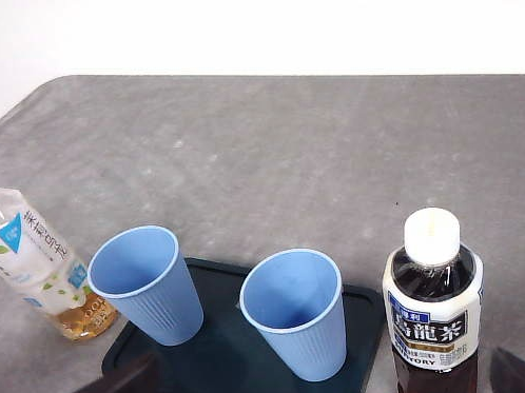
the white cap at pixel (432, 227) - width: 1.1 inches
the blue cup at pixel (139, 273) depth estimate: 18.4 inches
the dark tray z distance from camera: 17.8 inches
